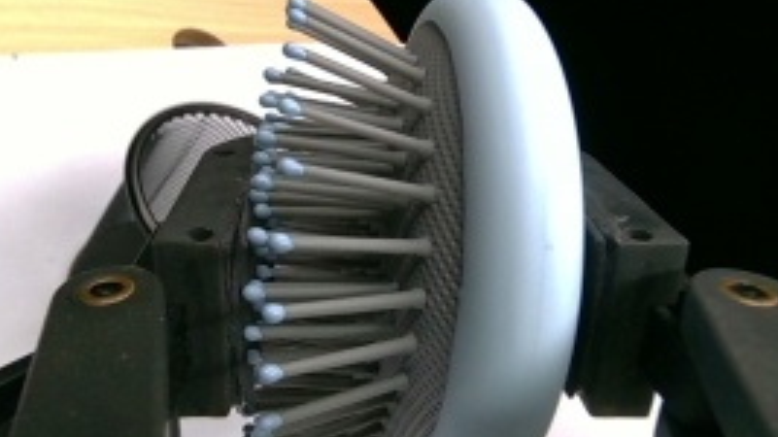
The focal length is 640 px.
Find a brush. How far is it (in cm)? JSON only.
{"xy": [415, 237], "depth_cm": 9.2}
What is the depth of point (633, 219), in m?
0.09
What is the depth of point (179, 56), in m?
0.42
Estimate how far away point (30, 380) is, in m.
0.06
